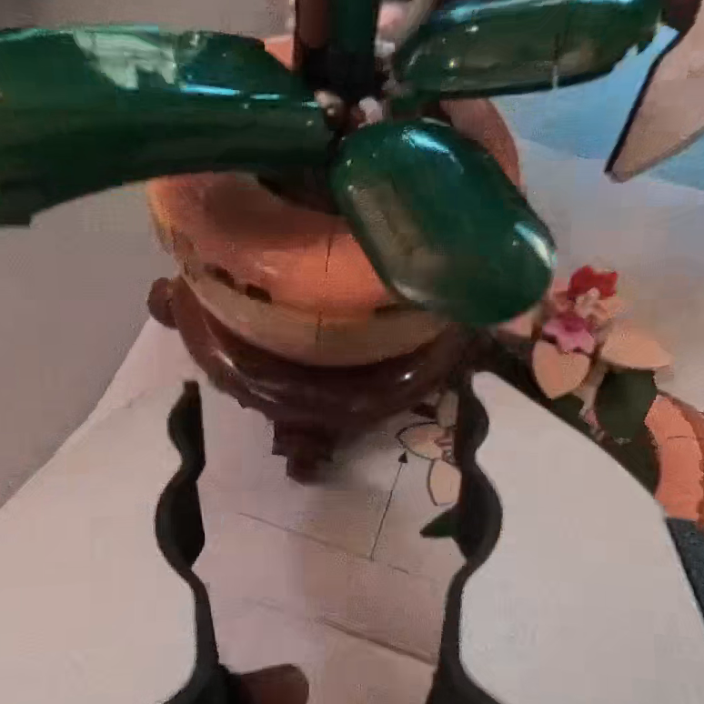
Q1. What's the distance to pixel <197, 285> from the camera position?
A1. Looks like 12.0 cm.

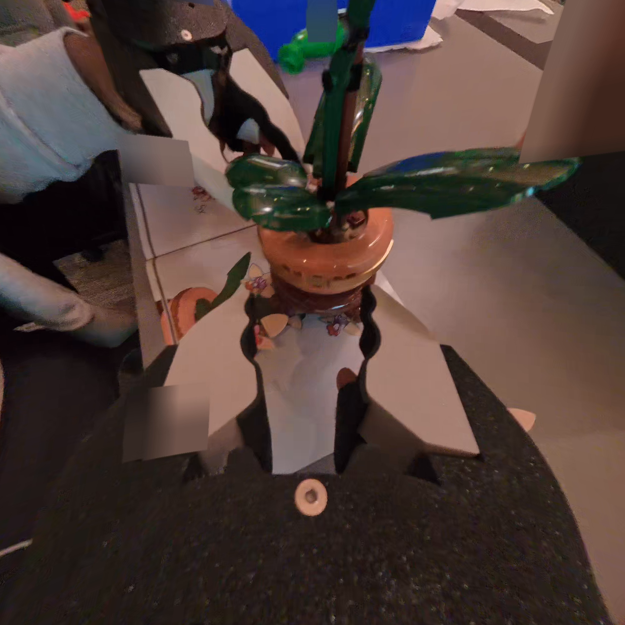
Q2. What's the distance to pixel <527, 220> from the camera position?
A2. Looks like 24.8 cm.

